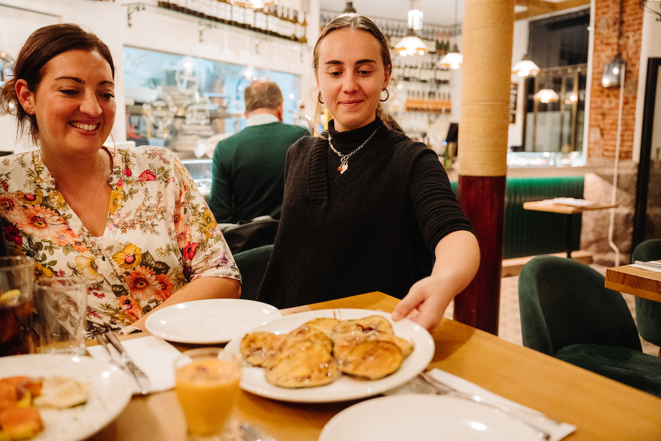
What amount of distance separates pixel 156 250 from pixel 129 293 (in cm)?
16

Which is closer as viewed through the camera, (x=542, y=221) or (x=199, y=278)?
(x=199, y=278)

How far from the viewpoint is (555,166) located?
6.32 m

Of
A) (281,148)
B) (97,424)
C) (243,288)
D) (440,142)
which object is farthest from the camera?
(440,142)

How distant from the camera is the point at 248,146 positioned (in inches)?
131

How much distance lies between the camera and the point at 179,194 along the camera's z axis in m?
1.68

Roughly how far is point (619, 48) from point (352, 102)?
20.2ft

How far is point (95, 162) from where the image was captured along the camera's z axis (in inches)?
63.6

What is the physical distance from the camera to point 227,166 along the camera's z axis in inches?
131

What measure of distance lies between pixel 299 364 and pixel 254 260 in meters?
1.13

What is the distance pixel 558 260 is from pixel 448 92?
9.08m

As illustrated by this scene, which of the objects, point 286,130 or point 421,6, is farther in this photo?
point 421,6

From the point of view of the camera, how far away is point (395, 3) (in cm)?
872

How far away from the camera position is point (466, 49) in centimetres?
316

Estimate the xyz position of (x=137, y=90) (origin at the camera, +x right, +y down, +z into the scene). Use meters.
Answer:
(-1.95, -1.32, 5.00)

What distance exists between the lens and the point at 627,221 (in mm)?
6383

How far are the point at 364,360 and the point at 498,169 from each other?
2.65 meters

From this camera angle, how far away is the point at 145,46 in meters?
4.87

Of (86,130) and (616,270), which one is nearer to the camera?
(86,130)

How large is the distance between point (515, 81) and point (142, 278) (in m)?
9.14

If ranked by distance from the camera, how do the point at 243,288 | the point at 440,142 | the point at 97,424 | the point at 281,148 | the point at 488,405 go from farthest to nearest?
the point at 440,142 > the point at 281,148 > the point at 243,288 > the point at 488,405 > the point at 97,424

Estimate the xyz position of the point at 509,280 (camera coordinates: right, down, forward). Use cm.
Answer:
(207, 70, 570)

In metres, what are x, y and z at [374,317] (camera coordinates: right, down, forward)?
(0.09, 0.20, 1.01)
